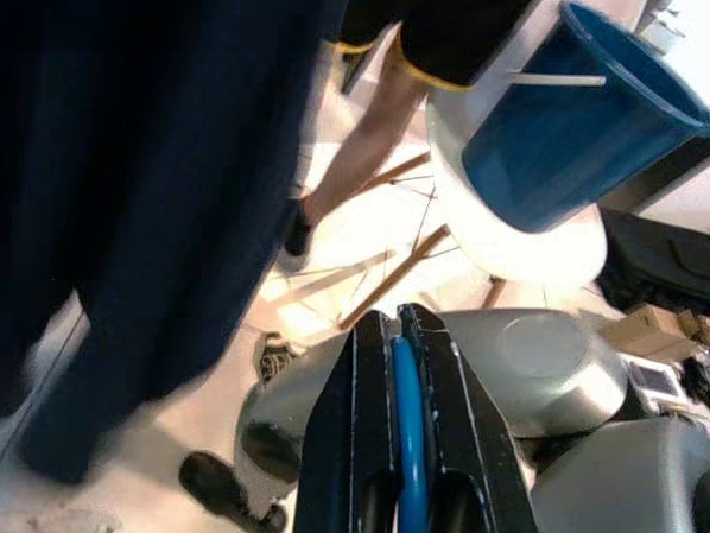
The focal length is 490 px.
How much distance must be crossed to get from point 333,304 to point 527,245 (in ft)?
1.459

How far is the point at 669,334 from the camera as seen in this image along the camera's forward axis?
128.3 cm

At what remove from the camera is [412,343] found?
0.087 metres

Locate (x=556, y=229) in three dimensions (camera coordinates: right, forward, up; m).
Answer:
(0.397, 0.947, 0.073)

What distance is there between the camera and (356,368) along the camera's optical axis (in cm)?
8.1

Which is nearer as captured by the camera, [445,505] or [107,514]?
[445,505]

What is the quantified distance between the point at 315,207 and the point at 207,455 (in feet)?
1.606

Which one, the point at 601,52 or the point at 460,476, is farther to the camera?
the point at 601,52

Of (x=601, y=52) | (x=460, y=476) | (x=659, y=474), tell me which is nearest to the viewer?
(x=460, y=476)

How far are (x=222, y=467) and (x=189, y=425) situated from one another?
9.2 centimetres

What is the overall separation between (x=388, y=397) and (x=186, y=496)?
2.716 ft

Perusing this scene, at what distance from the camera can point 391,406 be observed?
74 millimetres

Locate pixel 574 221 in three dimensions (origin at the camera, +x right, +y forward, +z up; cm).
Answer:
(45.1, 98.9, 9.3)

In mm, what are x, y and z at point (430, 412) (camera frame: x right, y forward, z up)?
(11, 73, -22)

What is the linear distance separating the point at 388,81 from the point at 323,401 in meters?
0.813

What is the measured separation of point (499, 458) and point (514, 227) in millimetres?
876

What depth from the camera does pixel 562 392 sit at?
263 mm

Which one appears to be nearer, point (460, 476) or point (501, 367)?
point (460, 476)

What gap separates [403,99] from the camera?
0.824m

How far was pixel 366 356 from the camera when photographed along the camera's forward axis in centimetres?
8.4

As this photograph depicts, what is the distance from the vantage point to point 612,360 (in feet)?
0.929

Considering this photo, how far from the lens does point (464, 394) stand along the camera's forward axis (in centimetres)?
7.7

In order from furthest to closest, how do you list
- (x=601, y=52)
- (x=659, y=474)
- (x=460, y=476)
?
(x=601, y=52), (x=659, y=474), (x=460, y=476)
